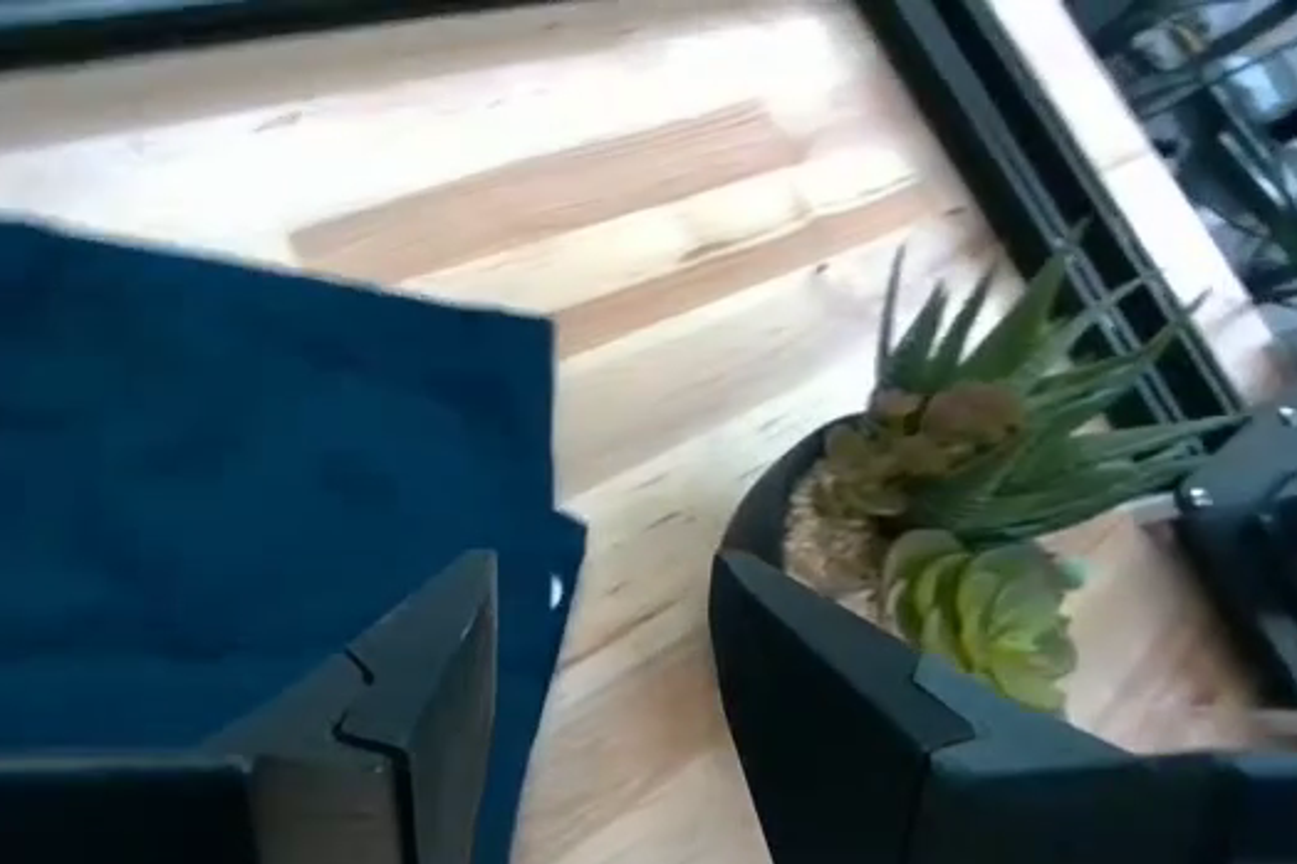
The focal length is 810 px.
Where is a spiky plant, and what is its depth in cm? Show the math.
Pixel: (971, 602)
Edges: (887, 554), (1073, 647)
Apparent span = √((1073 - 887)² + (647 - 554)²) = 208 px
Physical span ≈ 5.4 cm
Depth = focal length × physical span / apparent span = 810 × 5.4 / 208 = 21.0 cm
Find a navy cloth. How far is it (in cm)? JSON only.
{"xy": [256, 436], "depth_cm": 22.2}
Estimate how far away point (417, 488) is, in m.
0.232
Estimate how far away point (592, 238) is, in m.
0.295
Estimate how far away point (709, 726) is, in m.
0.253
